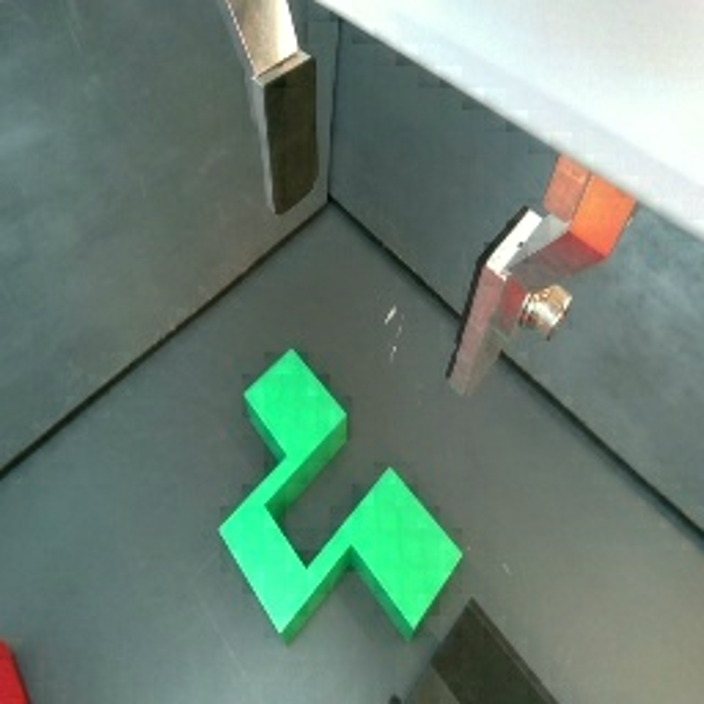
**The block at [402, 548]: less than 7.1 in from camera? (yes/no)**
No

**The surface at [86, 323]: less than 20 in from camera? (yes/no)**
Yes

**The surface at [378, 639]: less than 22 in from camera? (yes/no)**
Yes

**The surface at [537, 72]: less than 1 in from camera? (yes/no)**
No

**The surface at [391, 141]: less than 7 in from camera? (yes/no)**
No

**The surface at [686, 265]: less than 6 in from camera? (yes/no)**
No

